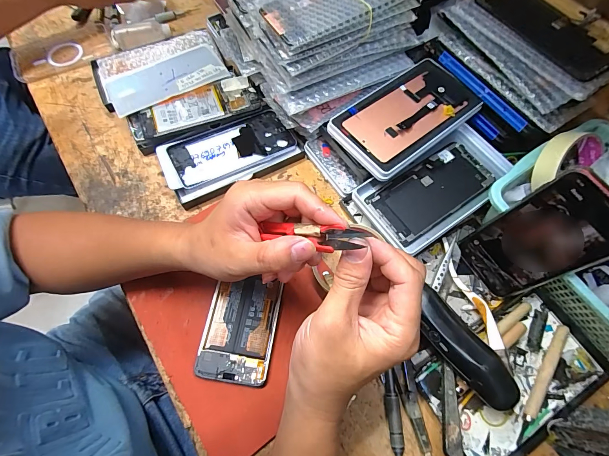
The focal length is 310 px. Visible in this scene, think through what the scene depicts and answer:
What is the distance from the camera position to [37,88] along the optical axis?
47.2cm

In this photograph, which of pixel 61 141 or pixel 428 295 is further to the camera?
pixel 61 141

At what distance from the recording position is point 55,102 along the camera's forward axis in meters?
0.459

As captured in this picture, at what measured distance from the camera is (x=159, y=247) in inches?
11.08

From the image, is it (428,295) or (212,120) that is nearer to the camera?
(428,295)

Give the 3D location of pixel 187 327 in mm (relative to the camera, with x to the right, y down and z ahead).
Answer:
(-126, 108, 338)

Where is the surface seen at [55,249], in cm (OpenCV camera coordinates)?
(-24.5, 2.1, 30.8)

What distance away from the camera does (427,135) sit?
370mm

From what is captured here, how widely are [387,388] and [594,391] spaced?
208 mm

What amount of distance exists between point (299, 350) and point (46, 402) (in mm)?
281

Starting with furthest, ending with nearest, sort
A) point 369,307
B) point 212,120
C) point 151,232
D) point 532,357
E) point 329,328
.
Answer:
point 212,120 > point 532,357 > point 151,232 > point 369,307 > point 329,328

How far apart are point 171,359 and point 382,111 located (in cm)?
36.9

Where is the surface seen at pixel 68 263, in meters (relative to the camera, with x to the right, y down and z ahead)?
(-0.230, 0.034, 0.305)

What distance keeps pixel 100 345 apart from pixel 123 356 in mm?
42

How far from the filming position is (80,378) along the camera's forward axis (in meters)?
0.365

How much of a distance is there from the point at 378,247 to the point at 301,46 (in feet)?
0.813

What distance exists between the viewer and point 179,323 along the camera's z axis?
13.39 inches

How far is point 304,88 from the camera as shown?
389mm

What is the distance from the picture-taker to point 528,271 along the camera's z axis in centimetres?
31.0

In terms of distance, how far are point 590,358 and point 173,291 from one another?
45.3 centimetres

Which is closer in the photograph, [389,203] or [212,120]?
[389,203]

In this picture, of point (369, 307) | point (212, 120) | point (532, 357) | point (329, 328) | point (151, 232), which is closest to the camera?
point (329, 328)

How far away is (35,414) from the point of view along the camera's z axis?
0.955ft
